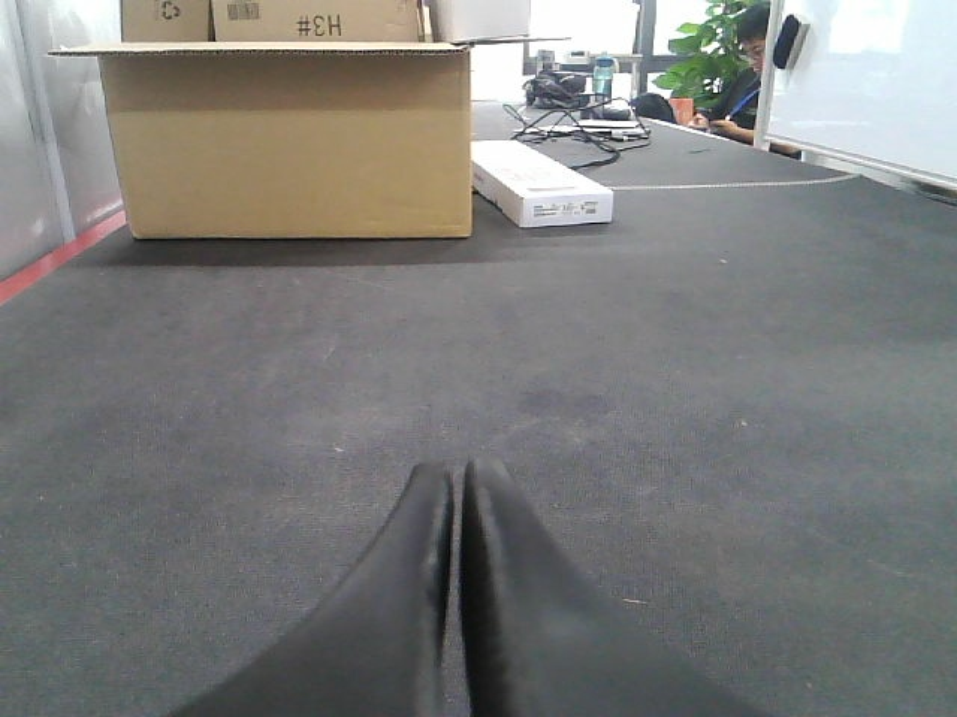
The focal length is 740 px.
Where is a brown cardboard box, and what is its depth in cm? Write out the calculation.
Position in the image: (244, 138)
Edges: (114, 140), (468, 140)
Apparent size = 468 - 114 = 354 px
Real size ≈ 43.7 cm
Distance = focal length * real size / apparent size = 740 * 43.7 / 354 = 91.4 cm
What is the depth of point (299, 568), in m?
0.376
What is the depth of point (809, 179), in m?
1.353
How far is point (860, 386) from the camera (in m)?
0.563
